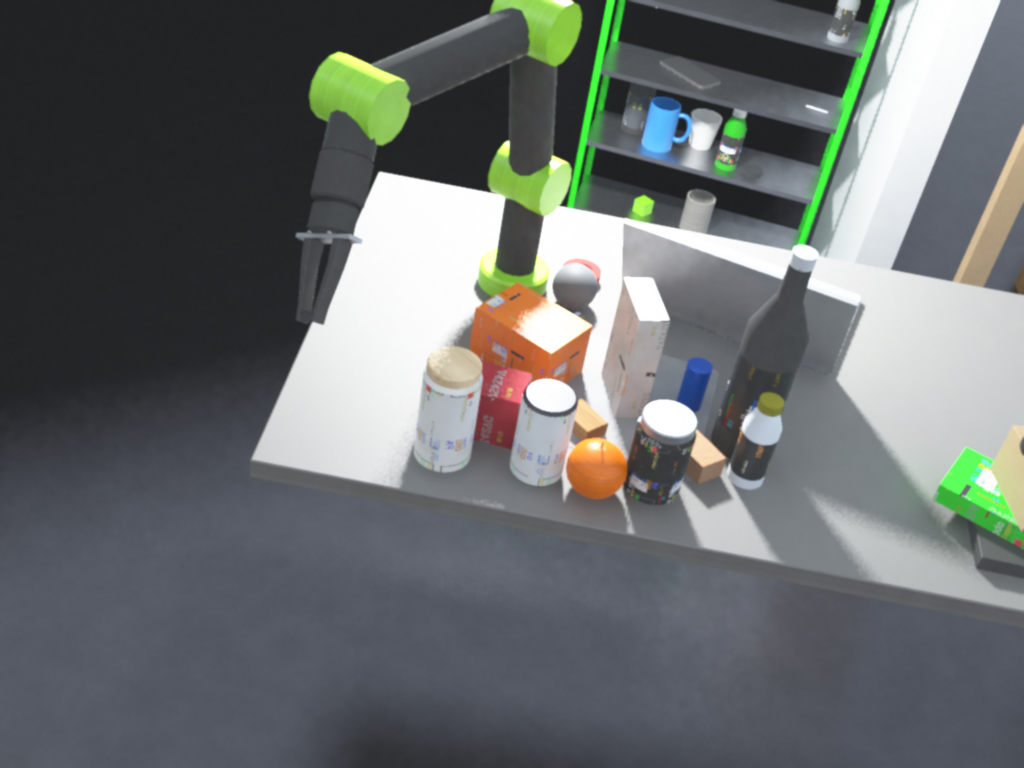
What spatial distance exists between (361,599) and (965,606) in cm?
115.5

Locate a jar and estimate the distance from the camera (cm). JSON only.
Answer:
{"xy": [448, 409], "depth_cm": 141.2}

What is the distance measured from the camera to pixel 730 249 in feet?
6.459

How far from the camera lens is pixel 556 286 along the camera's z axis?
1.750 metres

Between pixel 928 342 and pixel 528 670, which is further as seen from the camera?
pixel 528 670

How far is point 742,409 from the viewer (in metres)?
1.526

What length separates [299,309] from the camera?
1387mm

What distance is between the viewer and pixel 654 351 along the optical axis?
1.541 metres

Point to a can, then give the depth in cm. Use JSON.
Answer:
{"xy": [543, 432], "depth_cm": 142.7}

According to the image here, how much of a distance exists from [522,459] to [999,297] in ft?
3.121

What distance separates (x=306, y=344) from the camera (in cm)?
163.6

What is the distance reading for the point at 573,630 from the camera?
7.443 feet

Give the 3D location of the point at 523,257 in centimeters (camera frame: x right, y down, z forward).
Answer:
(1.6, -18.1, 174.5)

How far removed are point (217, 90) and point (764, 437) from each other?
2.654 meters

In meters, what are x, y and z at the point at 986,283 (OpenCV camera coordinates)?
(1.328, -0.281, 3.419)

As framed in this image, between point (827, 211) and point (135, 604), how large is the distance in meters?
1.943

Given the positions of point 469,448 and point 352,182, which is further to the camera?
point 469,448

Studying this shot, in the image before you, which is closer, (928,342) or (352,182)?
(352,182)

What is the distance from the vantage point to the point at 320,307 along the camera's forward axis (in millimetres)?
1371
